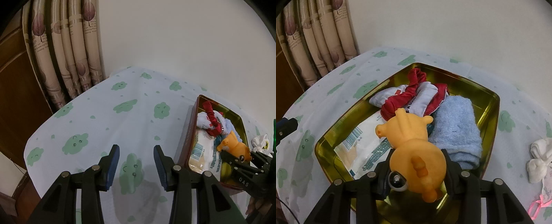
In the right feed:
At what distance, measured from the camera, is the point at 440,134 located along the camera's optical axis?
137 millimetres

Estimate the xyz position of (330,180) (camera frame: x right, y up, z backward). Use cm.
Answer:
(-8.5, -6.5, -8.1)

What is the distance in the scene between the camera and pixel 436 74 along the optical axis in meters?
0.213

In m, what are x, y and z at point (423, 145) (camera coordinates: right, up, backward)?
(0.007, -0.025, -0.085)

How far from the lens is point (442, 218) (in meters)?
0.089

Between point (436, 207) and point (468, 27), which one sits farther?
point (468, 27)

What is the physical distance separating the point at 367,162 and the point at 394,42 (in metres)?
0.468

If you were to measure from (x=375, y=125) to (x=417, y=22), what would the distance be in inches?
14.28

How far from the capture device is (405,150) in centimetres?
8.2

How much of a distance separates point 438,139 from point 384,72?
0.788 ft

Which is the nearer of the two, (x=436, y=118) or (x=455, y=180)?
(x=455, y=180)

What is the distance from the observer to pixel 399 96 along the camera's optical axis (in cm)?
14.8

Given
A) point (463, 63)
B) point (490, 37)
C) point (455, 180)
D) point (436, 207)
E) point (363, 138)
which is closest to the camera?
point (455, 180)

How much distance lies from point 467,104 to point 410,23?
354 mm

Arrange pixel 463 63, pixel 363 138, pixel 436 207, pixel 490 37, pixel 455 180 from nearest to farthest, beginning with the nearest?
1. pixel 455 180
2. pixel 436 207
3. pixel 363 138
4. pixel 490 37
5. pixel 463 63

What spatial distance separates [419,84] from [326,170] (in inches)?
6.88

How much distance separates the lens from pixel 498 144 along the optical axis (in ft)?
0.503

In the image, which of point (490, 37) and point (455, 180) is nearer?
point (455, 180)

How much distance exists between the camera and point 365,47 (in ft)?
1.849

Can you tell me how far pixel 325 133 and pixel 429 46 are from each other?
37.9 centimetres

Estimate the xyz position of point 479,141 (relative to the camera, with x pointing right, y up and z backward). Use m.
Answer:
(0.080, -0.034, -0.124)

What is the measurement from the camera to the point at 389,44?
45.2 cm

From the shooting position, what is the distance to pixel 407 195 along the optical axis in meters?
0.111
